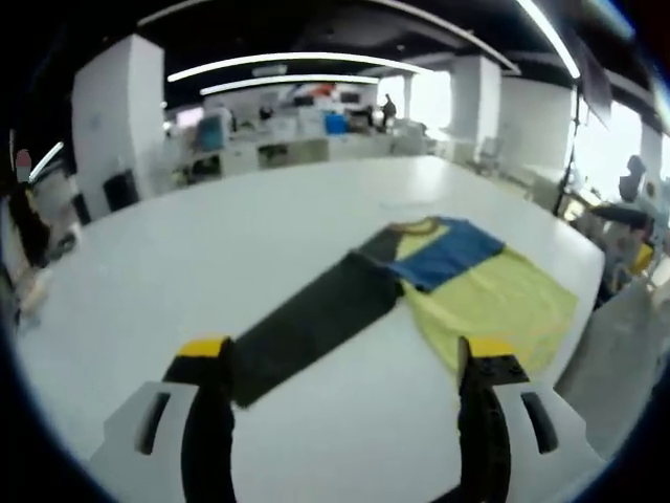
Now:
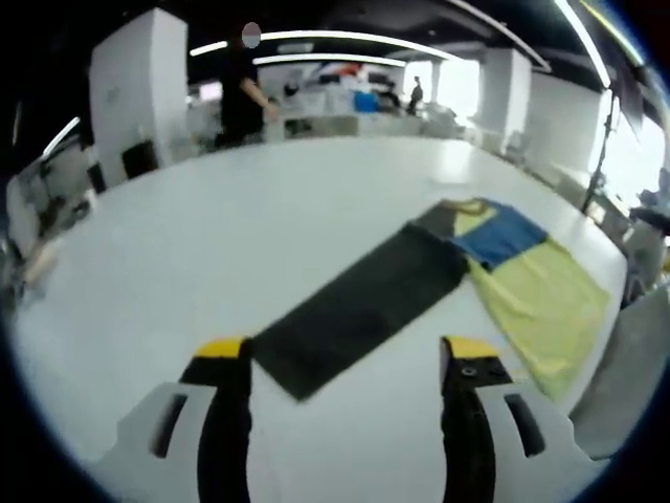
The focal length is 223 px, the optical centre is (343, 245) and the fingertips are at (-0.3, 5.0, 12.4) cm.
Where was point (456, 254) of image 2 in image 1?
[391, 279]
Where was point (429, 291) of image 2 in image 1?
[360, 317]
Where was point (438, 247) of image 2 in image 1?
[374, 274]
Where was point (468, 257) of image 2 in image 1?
[403, 281]
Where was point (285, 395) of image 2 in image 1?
[235, 407]
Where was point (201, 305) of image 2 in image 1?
[173, 331]
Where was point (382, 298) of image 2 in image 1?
[315, 324]
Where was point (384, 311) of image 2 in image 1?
[316, 337]
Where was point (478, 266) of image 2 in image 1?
[413, 289]
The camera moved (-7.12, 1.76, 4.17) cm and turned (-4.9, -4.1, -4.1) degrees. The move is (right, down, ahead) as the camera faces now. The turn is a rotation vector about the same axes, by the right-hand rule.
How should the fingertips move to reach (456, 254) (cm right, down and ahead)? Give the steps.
Match in image 1: (391, 279)
Lens distortion: too large to triangulate
Depth ≈ 31.4 cm
Right of the camera ≈ 17.6 cm
Down from the camera ≈ 1.4 cm
From the fingertips = (right, down, depth) - fingertips = (17.6, 1.4, 31.4) - (-0.3, 5.0, 12.4) = (17.9, -3.6, 19.0) cm
Between the fingers? no
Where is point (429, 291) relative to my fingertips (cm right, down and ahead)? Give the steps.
Match in image 1: (360, 317)
Lens distortion: too large to triangulate
Depth ≈ 26.7 cm
Right of the camera ≈ 11.1 cm
Down from the camera ≈ 6.0 cm
From the fingertips = (right, down, depth) - fingertips = (11.1, 6.0, 26.7) - (-0.3, 5.0, 12.4) = (11.4, 1.0, 14.3) cm
Between the fingers? no
